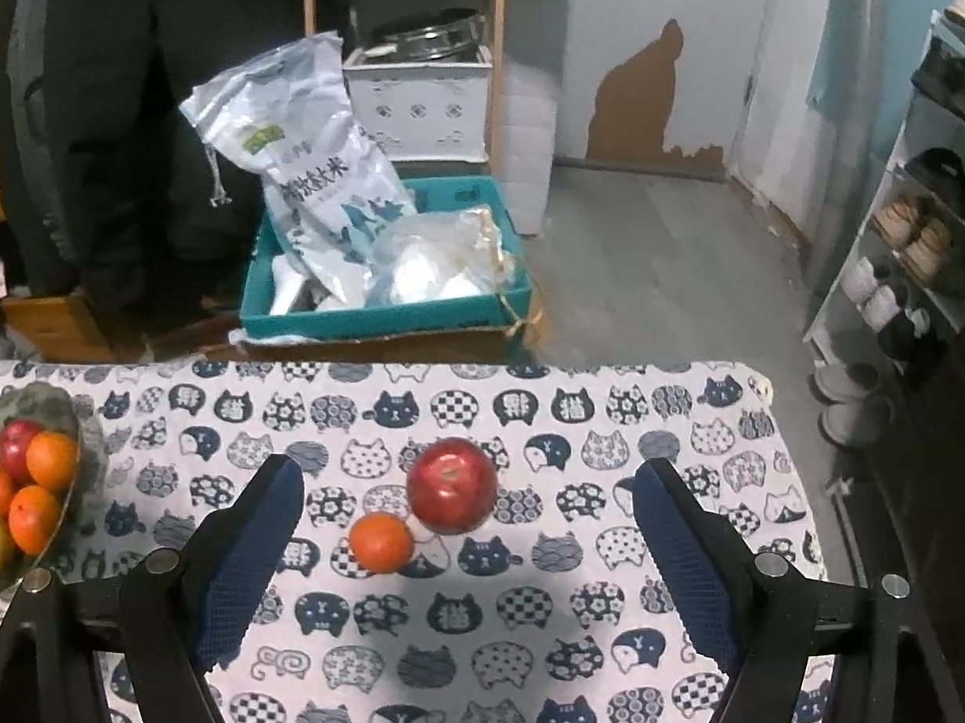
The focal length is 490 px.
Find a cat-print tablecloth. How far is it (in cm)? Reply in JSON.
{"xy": [490, 678], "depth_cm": 27.2}
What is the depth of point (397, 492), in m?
0.38
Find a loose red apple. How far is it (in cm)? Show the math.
Pixel: (452, 485)
Edges: (419, 520), (485, 455)
Size in the image = √((485 - 419)² + (520 - 455)²) = 93 px
Real size ≈ 6.7 cm
Depth = focal length · real size / size in the image = 490 · 6.7 / 93 = 35.3 cm
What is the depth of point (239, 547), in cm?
7.7
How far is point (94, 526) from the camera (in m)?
0.30
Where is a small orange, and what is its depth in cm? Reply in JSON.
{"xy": [382, 542], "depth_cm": 31.1}
